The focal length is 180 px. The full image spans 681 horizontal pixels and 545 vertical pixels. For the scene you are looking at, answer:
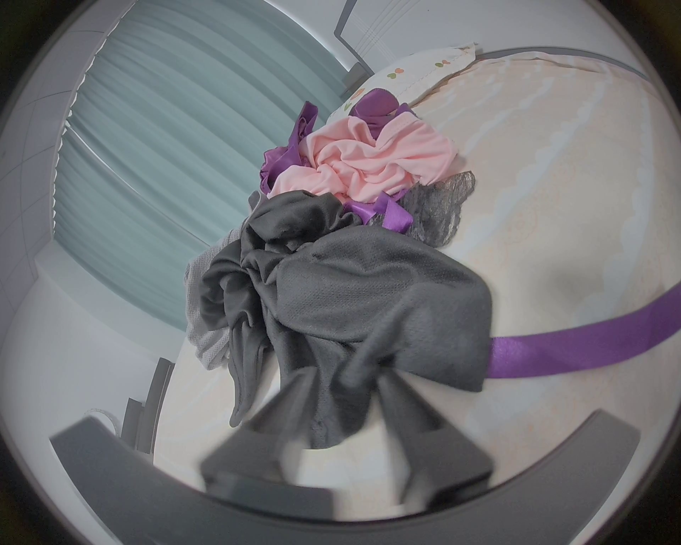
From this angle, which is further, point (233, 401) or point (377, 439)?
point (233, 401)

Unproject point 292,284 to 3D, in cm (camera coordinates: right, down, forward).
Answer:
(-3.4, 0.8, 12.8)

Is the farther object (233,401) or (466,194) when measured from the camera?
(233,401)

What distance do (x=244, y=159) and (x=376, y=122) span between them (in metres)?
1.323

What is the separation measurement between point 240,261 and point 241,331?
0.077 metres

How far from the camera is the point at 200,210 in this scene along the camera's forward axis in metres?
1.214

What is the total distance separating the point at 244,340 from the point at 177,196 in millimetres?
1650

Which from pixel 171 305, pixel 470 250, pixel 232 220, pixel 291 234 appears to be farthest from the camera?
pixel 171 305

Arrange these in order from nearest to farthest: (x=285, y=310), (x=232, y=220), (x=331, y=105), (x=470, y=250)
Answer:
(x=470, y=250) < (x=285, y=310) < (x=331, y=105) < (x=232, y=220)

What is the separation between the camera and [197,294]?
23.6 cm

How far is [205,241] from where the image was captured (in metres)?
1.381

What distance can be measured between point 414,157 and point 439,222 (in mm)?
67

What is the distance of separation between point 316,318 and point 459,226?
0.366 feet

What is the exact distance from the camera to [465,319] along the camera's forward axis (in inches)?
2.88

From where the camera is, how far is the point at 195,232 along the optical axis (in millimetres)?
1312

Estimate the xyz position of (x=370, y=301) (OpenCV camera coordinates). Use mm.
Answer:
(17, 16, 104)

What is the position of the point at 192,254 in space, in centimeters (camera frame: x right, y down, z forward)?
(-136.4, -17.1, 141.9)

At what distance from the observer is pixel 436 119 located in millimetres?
204

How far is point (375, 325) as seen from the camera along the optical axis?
0.095m

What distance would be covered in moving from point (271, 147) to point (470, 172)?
136.0cm

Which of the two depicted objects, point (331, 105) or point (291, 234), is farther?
point (331, 105)

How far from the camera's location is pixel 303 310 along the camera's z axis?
0.122 meters

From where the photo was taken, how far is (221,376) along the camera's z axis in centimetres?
24.1
